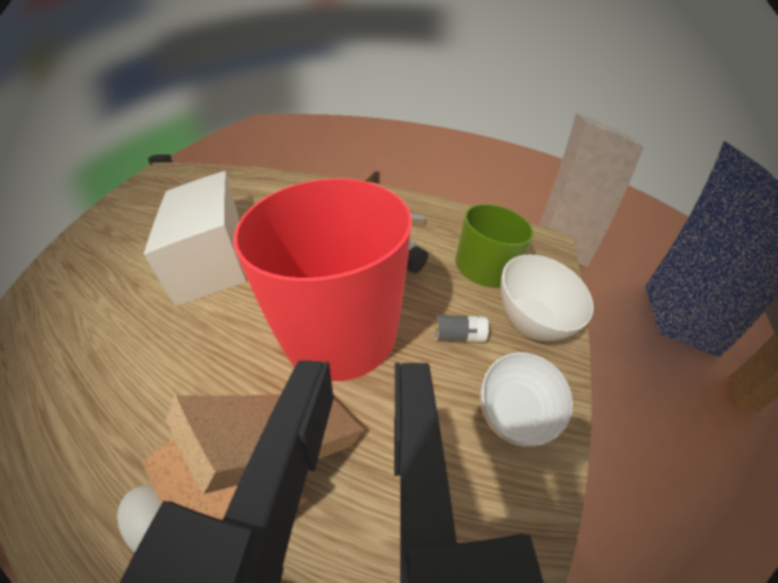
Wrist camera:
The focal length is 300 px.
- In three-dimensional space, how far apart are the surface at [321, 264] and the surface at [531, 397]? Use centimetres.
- Approx. 25.5 centimetres.
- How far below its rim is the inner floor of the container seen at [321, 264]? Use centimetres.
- Approx. 13.1 centimetres.
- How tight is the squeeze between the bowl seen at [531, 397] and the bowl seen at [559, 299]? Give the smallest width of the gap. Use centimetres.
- Approx. 2.2 centimetres.
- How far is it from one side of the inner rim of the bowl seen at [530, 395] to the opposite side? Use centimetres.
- Approx. 8.6 centimetres.
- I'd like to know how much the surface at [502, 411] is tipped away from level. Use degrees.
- Approx. 1 degree.
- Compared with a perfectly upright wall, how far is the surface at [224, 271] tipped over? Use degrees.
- Approx. 0 degrees.
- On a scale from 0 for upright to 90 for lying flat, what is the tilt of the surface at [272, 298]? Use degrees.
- Approx. 1 degree.
